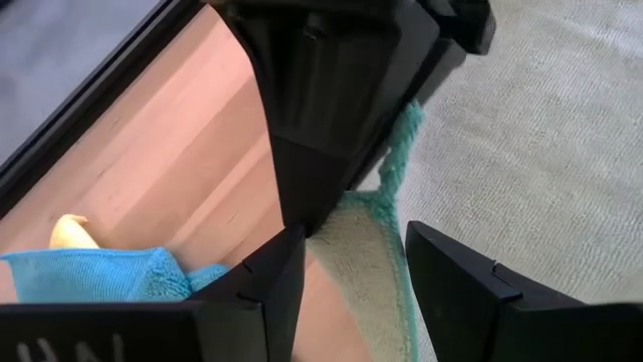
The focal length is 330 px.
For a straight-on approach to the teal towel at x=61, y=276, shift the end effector 0.195 metres left and 0.082 metres down.
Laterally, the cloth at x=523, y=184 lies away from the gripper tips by 0.109 metres right.
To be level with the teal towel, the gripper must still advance 0.093 metres.
